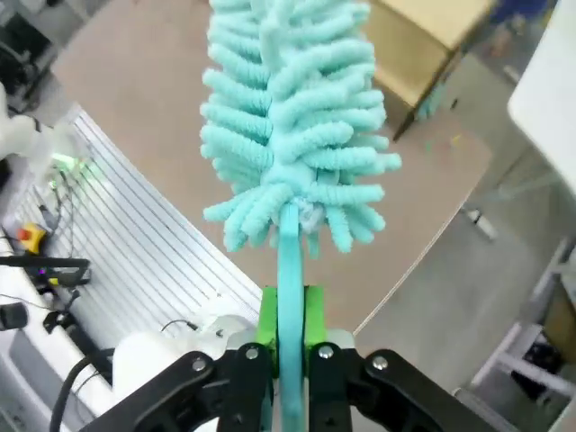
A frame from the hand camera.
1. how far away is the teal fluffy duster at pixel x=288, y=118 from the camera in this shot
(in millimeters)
around 116mm
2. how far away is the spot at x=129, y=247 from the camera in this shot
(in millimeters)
around 840mm
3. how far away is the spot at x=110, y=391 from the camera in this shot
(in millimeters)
around 705mm
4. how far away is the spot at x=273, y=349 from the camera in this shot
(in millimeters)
around 114mm
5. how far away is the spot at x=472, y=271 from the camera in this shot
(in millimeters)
around 1436mm
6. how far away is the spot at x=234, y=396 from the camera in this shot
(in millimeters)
around 87mm
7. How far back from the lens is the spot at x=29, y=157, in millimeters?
around 733mm
